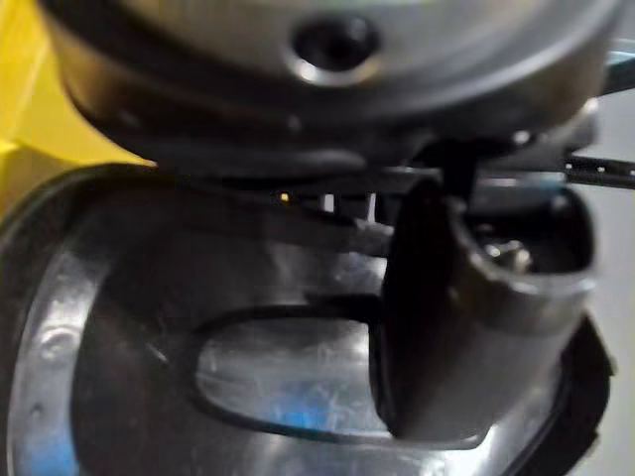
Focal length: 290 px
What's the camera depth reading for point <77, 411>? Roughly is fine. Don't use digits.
Ten centimetres.
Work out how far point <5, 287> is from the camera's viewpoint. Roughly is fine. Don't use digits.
Eight centimetres.
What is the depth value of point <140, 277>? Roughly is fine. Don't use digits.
Eleven centimetres.
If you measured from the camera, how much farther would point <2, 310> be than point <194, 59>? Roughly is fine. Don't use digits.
Four centimetres.
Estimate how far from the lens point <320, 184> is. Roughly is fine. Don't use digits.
Seven centimetres.
